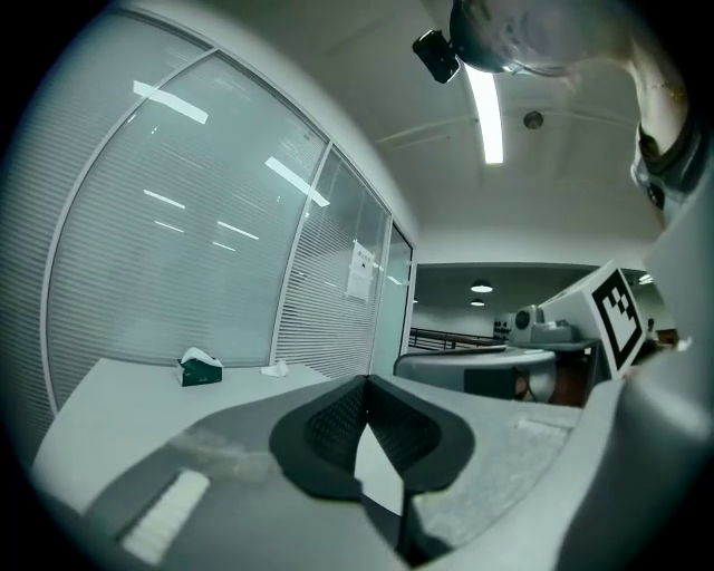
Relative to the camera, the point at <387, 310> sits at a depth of 1.84 m.
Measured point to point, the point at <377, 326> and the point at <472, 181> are 2.38 m apart.
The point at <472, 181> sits 1.87 m from the camera.
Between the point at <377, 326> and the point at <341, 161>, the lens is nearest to the point at <341, 161>.
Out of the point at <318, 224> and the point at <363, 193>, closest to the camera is the point at <318, 224>.
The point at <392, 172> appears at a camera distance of 1.77 m.
